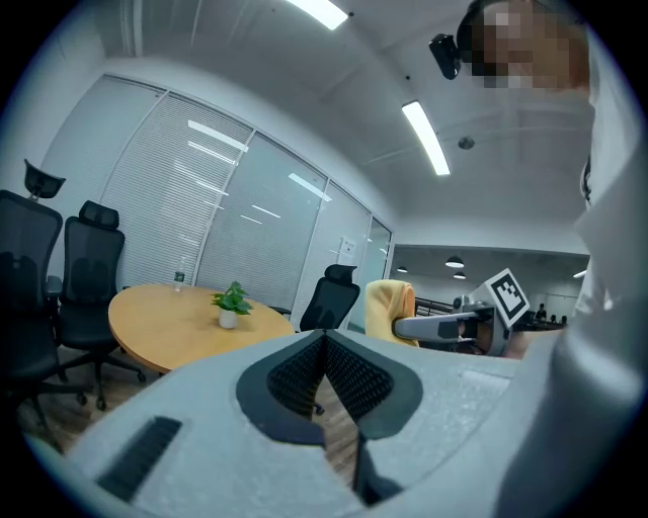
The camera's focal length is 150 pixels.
**Looking at this photo, what's the depth of pixel column 195, row 212?
a: 1.07 m b: 2.27 m**
a

**Looking at this photo, what's the depth of pixel column 350, row 167?
a: 1.06 m b: 2.30 m c: 0.49 m**
b

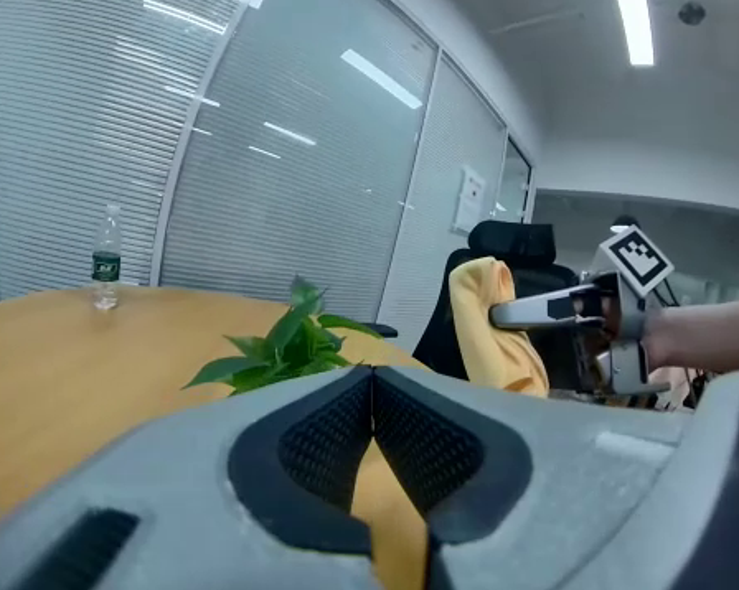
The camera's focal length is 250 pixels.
**Looking at this photo, what's the depth of pixel column 371, row 183?
a: 1.16 m b: 2.00 m**
a

**Looking at this photo, what's the depth of pixel column 439, row 152?
a: 13.79 m b: 2.97 m c: 6.40 m d: 1.38 m**
d

